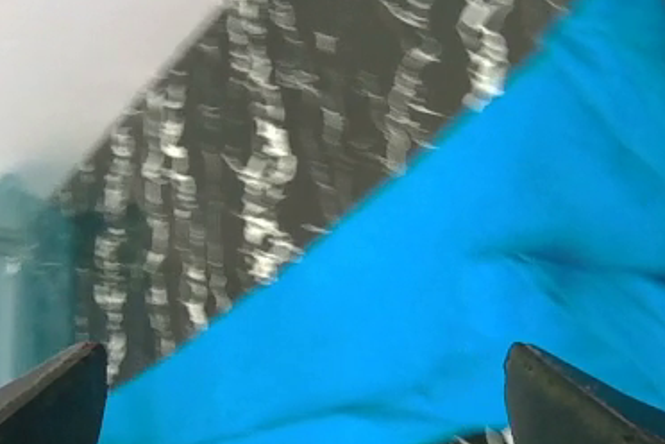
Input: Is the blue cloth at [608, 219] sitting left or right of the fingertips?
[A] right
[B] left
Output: [A] right
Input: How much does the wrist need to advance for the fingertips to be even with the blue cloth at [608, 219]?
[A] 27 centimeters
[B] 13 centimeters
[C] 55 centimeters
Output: [B] 13 centimeters
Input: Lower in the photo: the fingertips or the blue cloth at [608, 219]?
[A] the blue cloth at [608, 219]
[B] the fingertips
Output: [B] the fingertips
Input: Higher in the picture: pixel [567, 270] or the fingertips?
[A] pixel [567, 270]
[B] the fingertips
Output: [A] pixel [567, 270]
